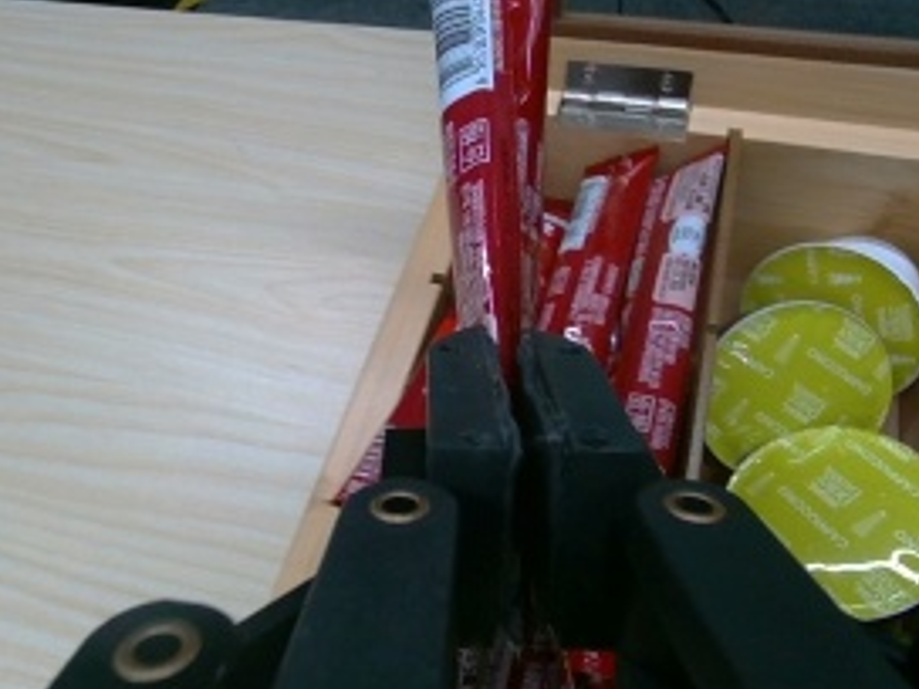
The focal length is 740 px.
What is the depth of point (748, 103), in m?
0.217
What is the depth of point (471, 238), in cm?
11.0
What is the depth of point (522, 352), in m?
0.103
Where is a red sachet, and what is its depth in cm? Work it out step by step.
Position in the image: (660, 322)
Opposite edges: (632, 300), (692, 311)
Size in the image = √((692 - 632)² + (311 - 300)²) = 61 px
Physical size ≈ 1.5 cm
Depth = focal length · physical size / size in the image = 740 · 1.5 / 61 = 18.2 cm
